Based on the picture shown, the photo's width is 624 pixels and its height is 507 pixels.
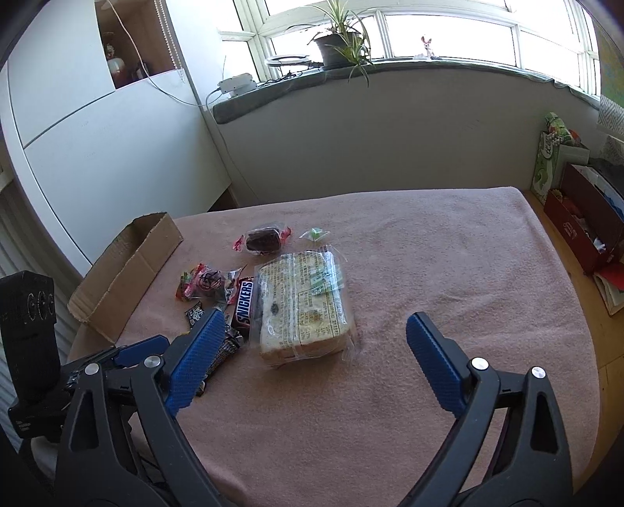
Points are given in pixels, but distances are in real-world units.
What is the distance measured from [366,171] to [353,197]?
42.6 centimetres

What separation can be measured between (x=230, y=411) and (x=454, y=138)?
0.816 meters

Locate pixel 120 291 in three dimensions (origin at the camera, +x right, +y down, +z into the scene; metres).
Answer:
(-0.290, 0.070, 0.272)

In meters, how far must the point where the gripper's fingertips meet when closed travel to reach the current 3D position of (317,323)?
0.052

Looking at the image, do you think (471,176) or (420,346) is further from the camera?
(471,176)

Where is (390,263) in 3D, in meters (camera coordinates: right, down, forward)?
(0.085, 0.020, 0.251)

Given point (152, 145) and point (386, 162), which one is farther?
point (386, 162)

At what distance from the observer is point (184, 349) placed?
0.075 m

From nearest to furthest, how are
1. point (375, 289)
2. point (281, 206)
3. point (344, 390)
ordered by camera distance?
point (344, 390), point (375, 289), point (281, 206)

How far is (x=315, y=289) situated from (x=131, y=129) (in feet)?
2.154

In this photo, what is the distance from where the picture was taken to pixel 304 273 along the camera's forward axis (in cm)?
22.1

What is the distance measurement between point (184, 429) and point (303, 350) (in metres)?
0.151

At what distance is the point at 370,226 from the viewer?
30.1cm

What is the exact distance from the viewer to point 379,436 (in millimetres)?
128

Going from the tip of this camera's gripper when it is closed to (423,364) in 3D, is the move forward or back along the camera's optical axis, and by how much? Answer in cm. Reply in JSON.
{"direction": "back", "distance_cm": 4.5}

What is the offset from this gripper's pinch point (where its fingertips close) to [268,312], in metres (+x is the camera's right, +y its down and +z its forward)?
(-0.039, 0.022, 0.072)

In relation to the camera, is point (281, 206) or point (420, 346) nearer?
point (420, 346)

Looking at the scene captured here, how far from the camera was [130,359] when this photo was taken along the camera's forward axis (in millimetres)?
148

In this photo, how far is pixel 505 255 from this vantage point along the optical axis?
0.670ft

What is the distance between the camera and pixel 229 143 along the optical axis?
2.548 feet

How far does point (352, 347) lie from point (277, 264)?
0.113 meters

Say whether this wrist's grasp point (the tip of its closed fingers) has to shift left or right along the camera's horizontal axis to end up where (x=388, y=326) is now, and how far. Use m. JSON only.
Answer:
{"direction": "right", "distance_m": 0.066}

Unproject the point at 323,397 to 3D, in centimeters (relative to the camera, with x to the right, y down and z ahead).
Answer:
(0.8, 12.1, 16.3)

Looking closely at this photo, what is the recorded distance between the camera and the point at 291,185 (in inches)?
32.85

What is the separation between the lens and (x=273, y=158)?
0.777m

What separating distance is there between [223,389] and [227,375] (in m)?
0.015

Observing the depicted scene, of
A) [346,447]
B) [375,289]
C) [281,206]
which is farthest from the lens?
[281,206]
